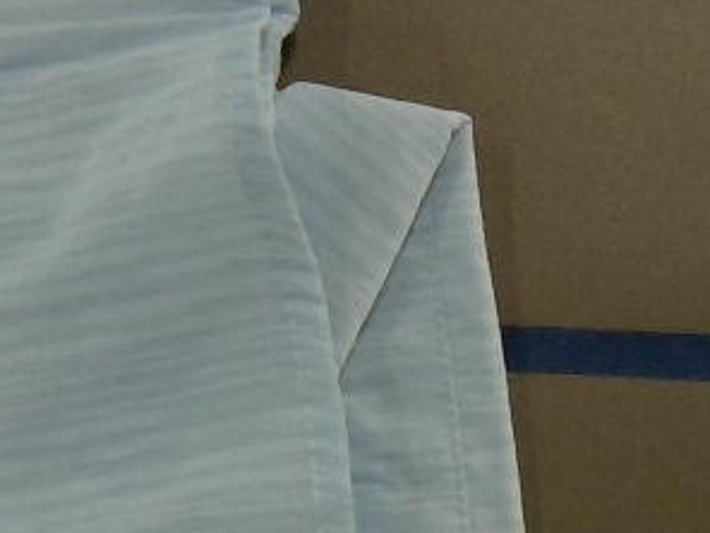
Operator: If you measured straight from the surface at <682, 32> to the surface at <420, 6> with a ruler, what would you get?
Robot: approximately 5.6 centimeters
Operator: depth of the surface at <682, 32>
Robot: approximately 23.5 centimeters
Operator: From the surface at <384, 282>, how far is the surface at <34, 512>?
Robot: approximately 8.5 centimeters
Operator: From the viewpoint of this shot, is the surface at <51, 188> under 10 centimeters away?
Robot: no
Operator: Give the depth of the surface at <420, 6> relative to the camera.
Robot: approximately 24.5 centimeters
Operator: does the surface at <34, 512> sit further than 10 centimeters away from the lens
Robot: yes
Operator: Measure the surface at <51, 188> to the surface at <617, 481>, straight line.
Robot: approximately 13.4 centimeters
